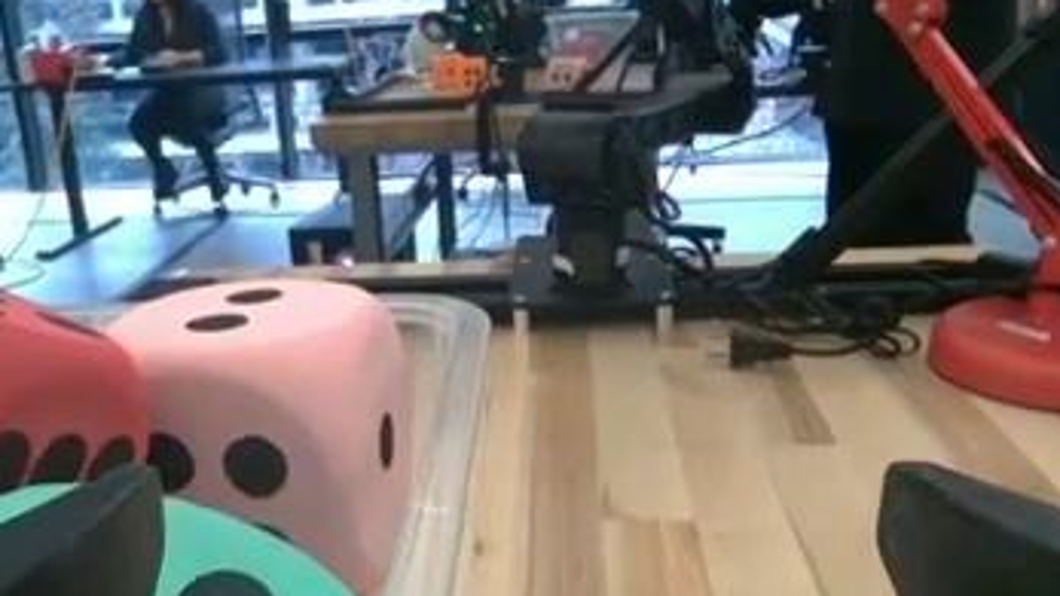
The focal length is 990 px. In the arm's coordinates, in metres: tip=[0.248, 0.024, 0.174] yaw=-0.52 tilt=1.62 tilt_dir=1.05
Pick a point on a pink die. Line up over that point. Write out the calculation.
Pink die: at (273, 365)
Going straight down, the gripper lands: below the picture
Gap right in the picture ≈ -0.057 m
Gap up in the picture ≈ 0.141 m
Picture right, in the arm's axes = (cos(yaw), sin(yaw)) = (cos(-0.52), sin(-0.52)) = (0.868, -0.497)
Picture up, in the arm's axes = (-sin(yaw), cos(yaw)) = (0.497, 0.868)
Move = gap right * picture right + gap up * picture up = -0.057 * (0.868, -0.497) + 0.141 * (0.497, 0.868) = (0.021, 0.151) m
Target = tip + move = (0.248, 0.024) + (0.021, 0.151) = (0.269, 0.175) m
Distance to move = sqrt(0.021^2 + 0.151^2) = 0.152 m
Lined up before moving (within 0.02 m)? 0.152 >= 0.02, so no
